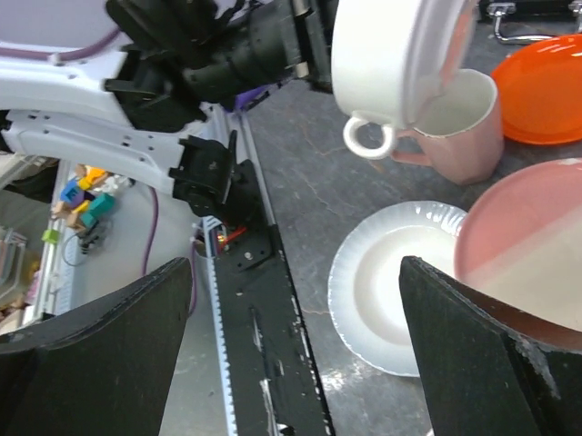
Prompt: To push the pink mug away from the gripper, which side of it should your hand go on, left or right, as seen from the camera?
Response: left

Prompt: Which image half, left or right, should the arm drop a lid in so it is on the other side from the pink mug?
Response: left

